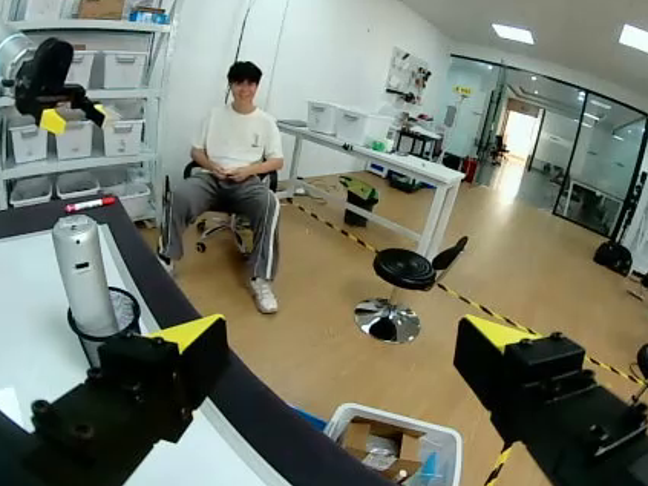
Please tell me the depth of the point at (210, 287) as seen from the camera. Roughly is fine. 1.8 m
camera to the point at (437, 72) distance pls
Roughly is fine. 5.1 m
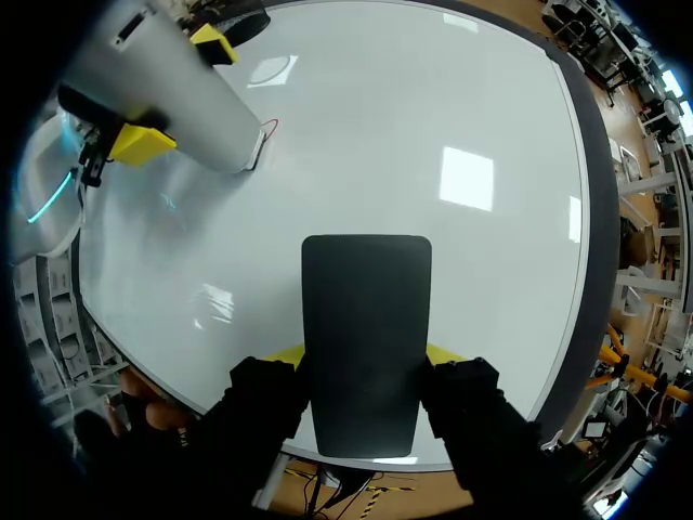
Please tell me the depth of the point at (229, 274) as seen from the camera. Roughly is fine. 0.2 m
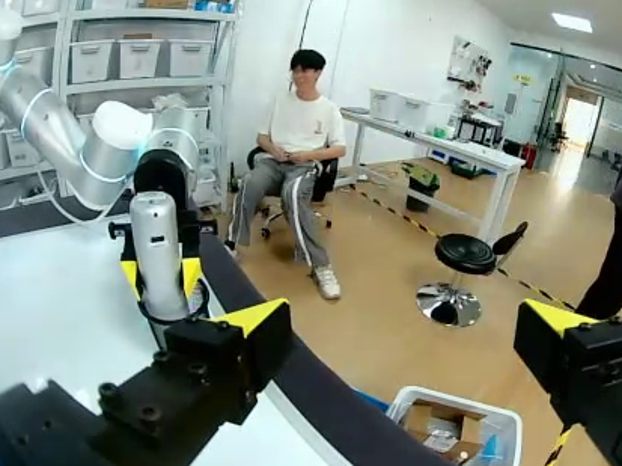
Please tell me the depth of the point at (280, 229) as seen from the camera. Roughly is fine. 2.3 m
